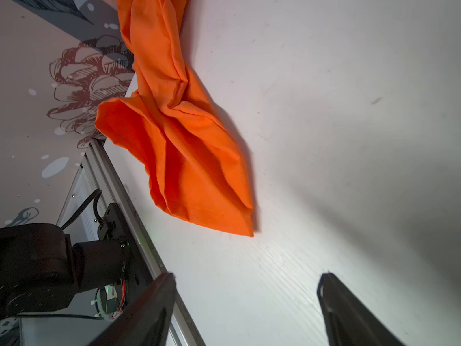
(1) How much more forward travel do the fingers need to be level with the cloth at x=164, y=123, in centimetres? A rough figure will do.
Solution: approximately 18 centimetres
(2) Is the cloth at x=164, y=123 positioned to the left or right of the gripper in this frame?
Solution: left
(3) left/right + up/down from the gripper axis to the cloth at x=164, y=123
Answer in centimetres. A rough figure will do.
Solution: 10 centimetres left, 3 centimetres up
